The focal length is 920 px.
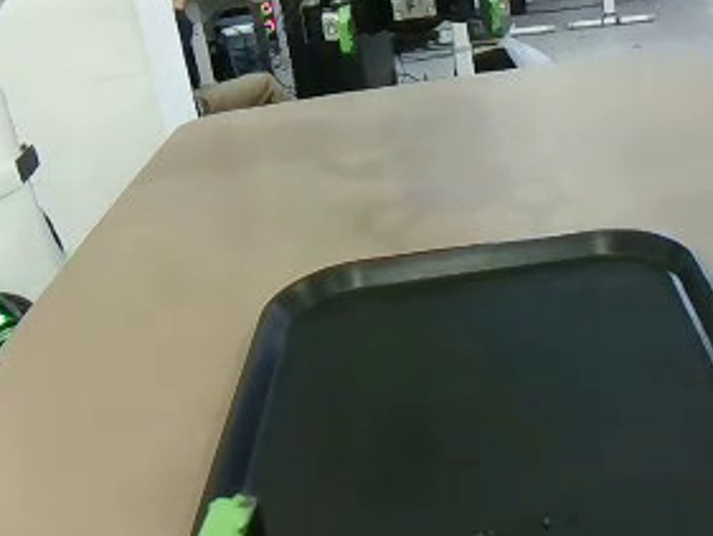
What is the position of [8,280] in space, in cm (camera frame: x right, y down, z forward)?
(-35.3, 1.6, 89.7)

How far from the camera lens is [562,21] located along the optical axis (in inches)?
188.07

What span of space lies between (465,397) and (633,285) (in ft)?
0.435

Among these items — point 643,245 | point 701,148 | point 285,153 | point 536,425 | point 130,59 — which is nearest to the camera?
point 536,425

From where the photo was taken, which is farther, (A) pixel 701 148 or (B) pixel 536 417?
(A) pixel 701 148

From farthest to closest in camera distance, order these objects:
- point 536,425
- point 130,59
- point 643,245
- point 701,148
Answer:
point 130,59 → point 701,148 → point 643,245 → point 536,425

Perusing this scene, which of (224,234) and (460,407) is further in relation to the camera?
(224,234)

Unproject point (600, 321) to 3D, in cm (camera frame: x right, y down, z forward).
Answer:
(13.4, 3.0, 50.0)

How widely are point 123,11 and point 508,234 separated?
1483mm

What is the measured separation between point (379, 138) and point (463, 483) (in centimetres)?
50.9

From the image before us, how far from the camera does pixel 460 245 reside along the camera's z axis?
2.063 ft

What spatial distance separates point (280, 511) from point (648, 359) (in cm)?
20.1

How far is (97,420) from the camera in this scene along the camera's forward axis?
521 mm

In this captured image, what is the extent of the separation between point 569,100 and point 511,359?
1.433 ft

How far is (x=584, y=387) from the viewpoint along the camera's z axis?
45.2cm

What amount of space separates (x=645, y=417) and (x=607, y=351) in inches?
2.41

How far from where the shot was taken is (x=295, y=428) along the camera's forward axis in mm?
475

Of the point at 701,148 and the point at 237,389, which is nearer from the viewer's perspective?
the point at 237,389

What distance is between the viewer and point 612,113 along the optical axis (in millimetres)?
799

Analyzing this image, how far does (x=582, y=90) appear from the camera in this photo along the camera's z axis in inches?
34.46

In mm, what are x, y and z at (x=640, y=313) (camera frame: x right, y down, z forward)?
(158, 27, 498)

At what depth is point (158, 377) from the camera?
1.808ft

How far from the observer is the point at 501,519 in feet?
1.256
